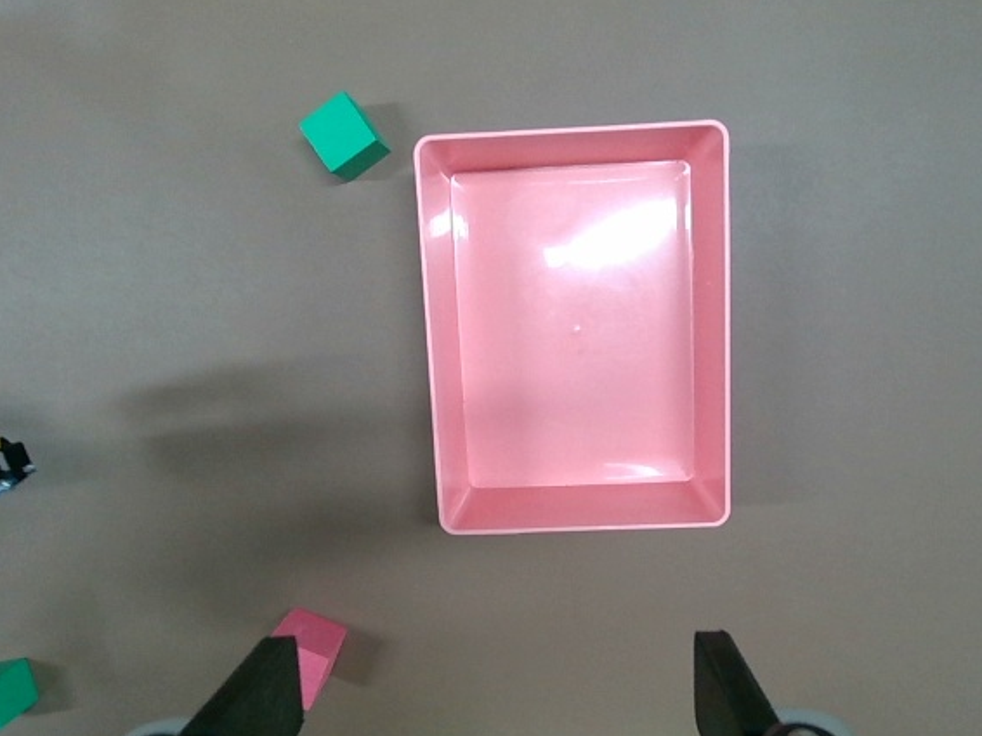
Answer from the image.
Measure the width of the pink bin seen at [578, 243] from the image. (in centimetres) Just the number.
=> 24.8
